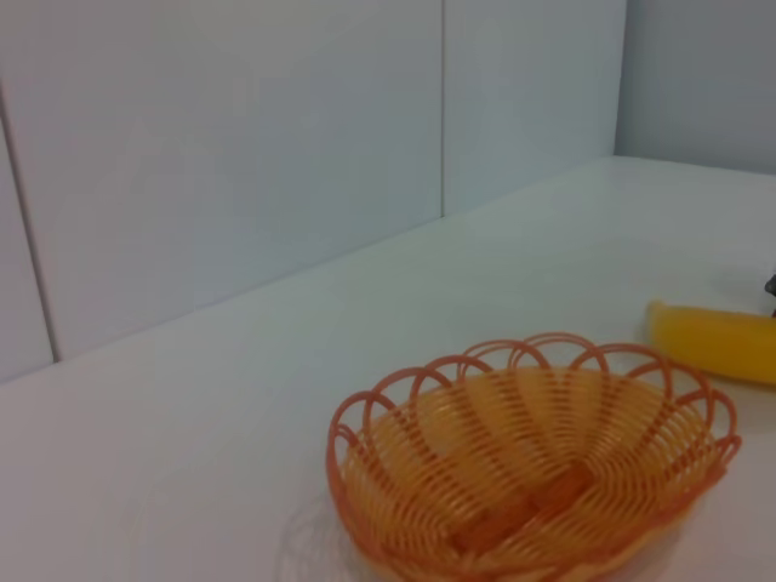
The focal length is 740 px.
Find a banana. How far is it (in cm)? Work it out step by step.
Location: (714, 342)
Edges: (708, 371), (716, 310)
Size in the image = sqrt((716 - 708)**2 + (371 - 310)**2) = 62 px
Physical size ~ 3.7 cm
Distance from the camera = focal length * physical size / size in the image = 740 * 3.7 / 62 = 44.2 cm
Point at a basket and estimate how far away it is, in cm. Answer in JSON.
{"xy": [534, 486], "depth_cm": 31.6}
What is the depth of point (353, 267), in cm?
58.2
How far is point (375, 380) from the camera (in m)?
0.42
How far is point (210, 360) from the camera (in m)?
0.45
